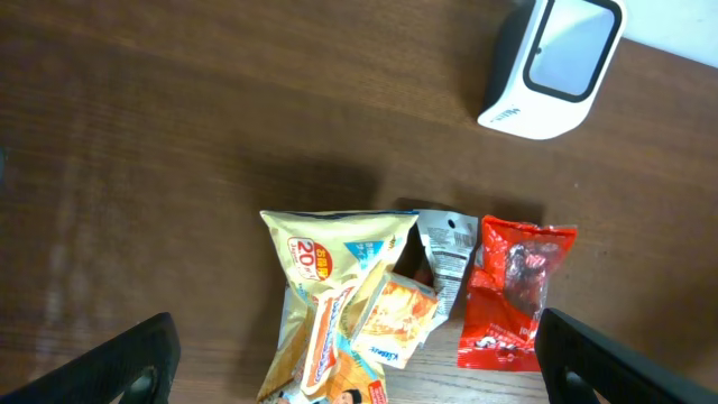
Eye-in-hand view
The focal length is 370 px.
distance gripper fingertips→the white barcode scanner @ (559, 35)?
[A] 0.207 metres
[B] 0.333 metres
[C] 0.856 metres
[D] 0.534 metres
B

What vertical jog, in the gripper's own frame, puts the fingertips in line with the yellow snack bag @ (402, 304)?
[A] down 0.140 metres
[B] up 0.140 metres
A

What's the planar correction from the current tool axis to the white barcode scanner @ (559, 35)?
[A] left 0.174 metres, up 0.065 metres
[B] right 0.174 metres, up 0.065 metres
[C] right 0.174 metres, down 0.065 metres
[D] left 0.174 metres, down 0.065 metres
B

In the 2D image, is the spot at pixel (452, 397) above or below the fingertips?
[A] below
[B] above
A

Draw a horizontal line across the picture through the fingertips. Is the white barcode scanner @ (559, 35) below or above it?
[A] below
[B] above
B

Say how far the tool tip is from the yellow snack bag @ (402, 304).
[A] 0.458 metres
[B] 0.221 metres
B

